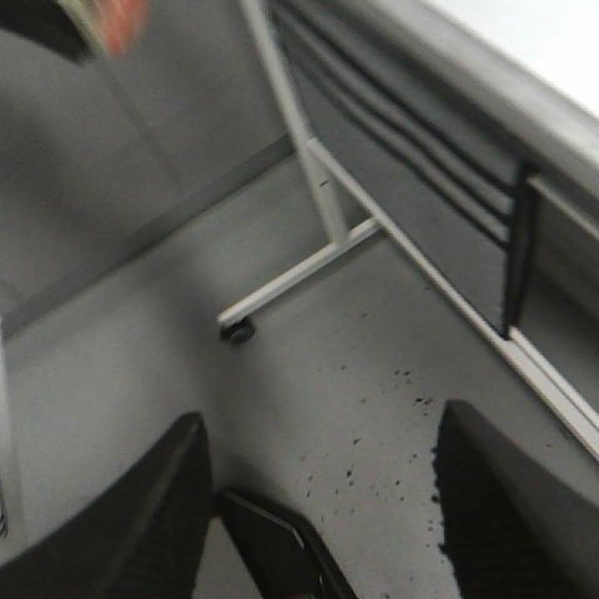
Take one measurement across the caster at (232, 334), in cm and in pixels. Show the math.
Actual span ≈ 6.9 cm
Endpoints: (221, 340), (253, 326)
Span in pixels = √((253 - 221)² + (340 - 326)²) = 35 px
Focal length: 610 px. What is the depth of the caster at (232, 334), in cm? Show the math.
Depth = focal length · actual span / span in pixels = 610 · 6.9 / 35 = 120.3 cm
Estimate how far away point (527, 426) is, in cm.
100.1
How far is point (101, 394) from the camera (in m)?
1.207
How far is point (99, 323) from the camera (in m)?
1.291
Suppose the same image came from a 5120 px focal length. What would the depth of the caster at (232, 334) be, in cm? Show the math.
Depth = focal length · actual span / span in pixels = 5120 · 6.9 / 35 = 1009.4 cm
